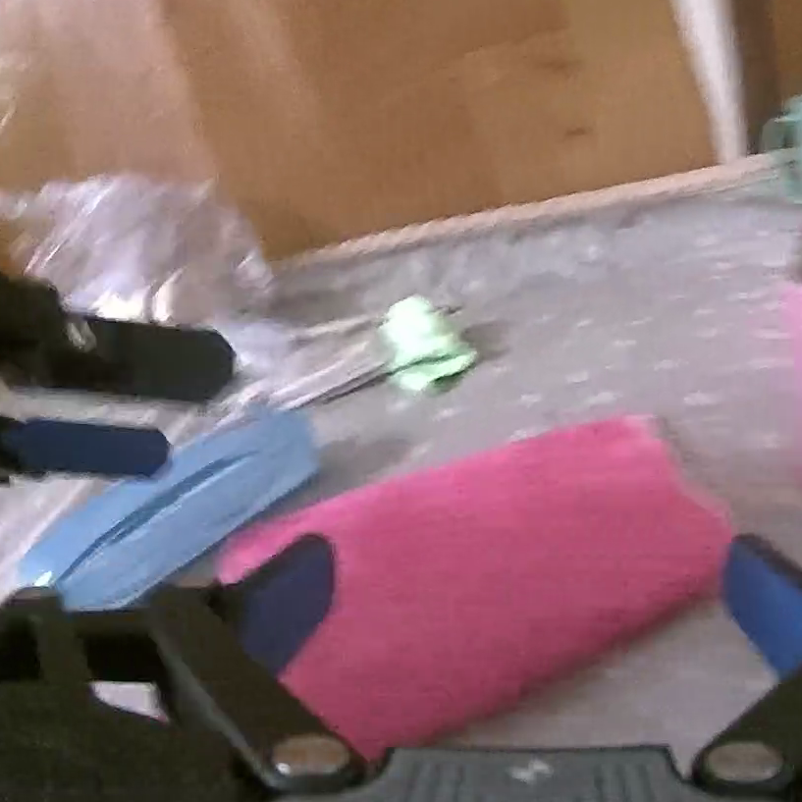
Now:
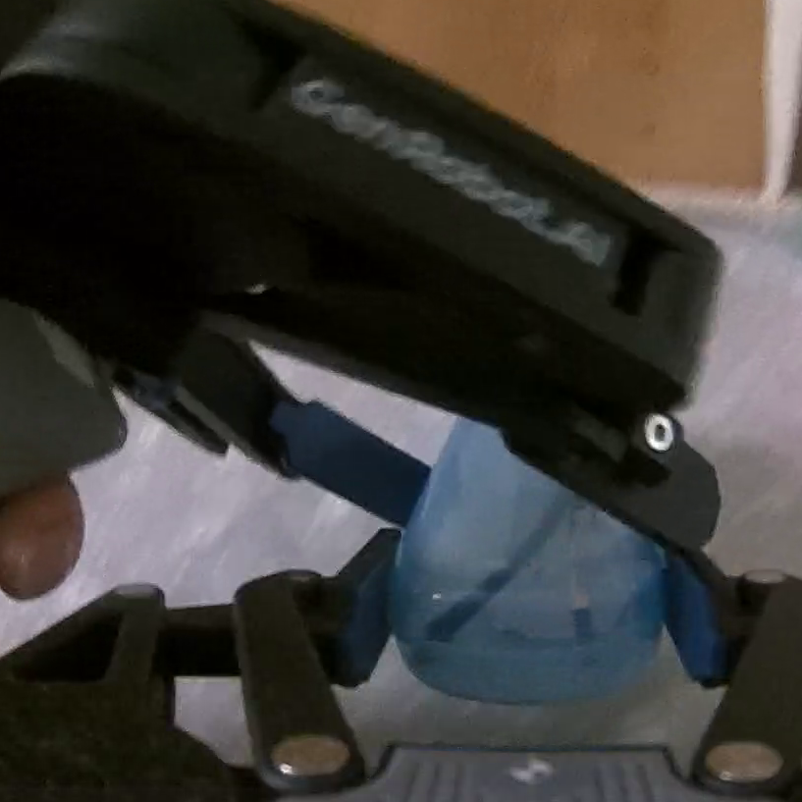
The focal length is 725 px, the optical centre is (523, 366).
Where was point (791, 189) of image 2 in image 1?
[747, 147]
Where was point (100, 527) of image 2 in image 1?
hidden
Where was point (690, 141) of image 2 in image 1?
[627, 128]
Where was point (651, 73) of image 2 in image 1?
[564, 69]
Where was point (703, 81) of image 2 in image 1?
[621, 62]
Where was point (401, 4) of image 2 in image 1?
[295, 76]
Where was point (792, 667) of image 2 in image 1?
on the gripper
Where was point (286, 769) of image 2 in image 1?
on the gripper
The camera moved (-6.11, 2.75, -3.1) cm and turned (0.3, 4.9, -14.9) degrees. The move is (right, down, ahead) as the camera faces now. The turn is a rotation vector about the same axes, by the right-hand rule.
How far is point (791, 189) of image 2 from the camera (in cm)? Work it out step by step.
Same point in image 1: (747, 147)
Lens distortion: too large to triangulate
Estimated depth ≈ 57.0 cm
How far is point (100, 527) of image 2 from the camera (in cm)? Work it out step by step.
Same point in image 1: hidden, so can't triangulate
Estimated depth ≈ 20.4 cm
